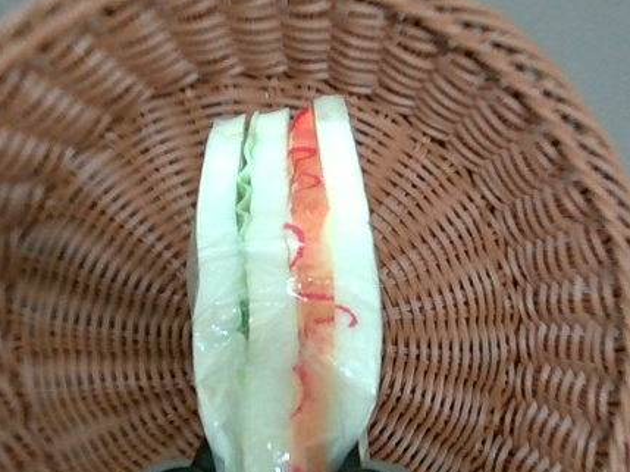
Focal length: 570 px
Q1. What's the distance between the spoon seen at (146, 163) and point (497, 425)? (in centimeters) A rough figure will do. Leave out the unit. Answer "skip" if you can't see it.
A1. skip

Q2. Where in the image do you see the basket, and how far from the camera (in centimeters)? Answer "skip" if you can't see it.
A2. (517, 260), 24cm

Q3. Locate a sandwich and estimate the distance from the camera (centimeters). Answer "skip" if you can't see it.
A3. (291, 293), 14cm

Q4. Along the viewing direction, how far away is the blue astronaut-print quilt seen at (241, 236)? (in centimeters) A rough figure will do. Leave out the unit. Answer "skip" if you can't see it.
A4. skip

